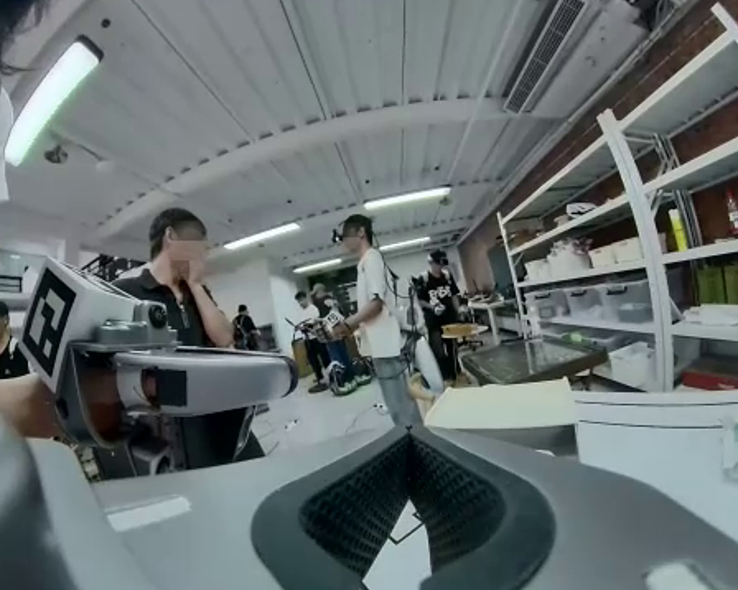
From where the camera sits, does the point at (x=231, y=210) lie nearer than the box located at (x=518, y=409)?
No

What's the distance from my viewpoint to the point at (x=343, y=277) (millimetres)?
5770

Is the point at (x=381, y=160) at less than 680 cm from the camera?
Yes

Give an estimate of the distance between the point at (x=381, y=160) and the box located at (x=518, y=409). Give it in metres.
3.194

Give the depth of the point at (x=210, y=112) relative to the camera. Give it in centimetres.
166.3

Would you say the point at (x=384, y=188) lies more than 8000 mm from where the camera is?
No

